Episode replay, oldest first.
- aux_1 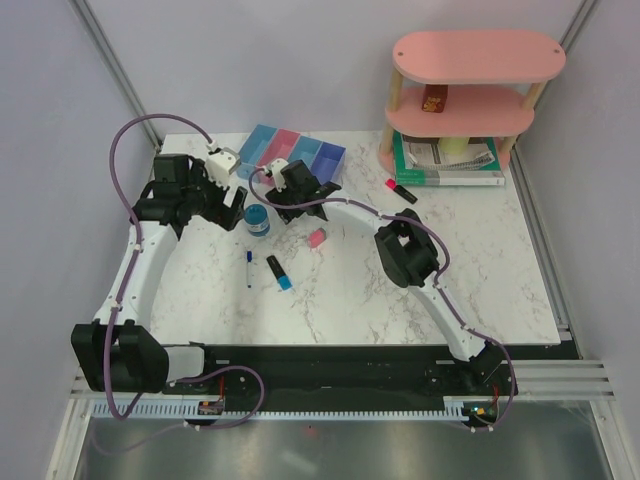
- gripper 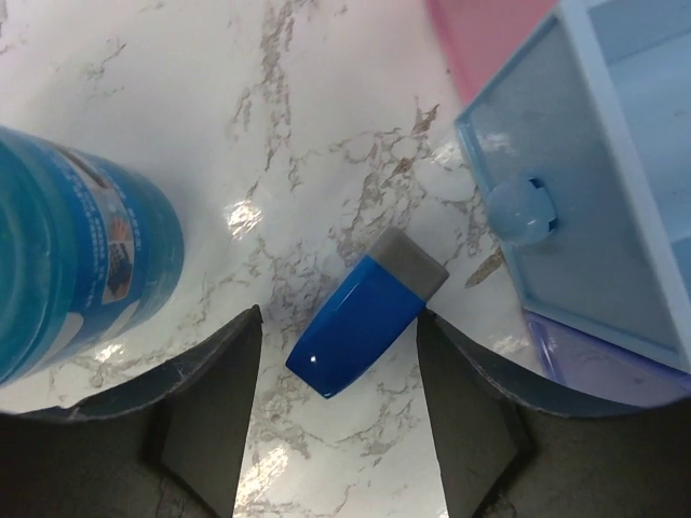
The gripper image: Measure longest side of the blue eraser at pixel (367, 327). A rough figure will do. I make the blue eraser at pixel (367, 327) about 0.05 m.
